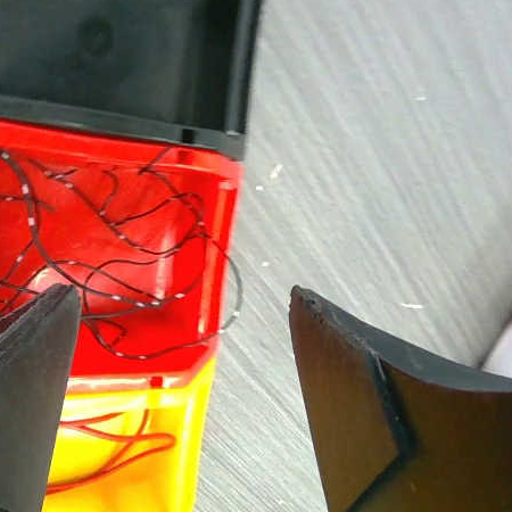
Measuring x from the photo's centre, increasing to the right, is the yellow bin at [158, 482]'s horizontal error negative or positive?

negative

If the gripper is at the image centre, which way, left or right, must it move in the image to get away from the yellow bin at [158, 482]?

right

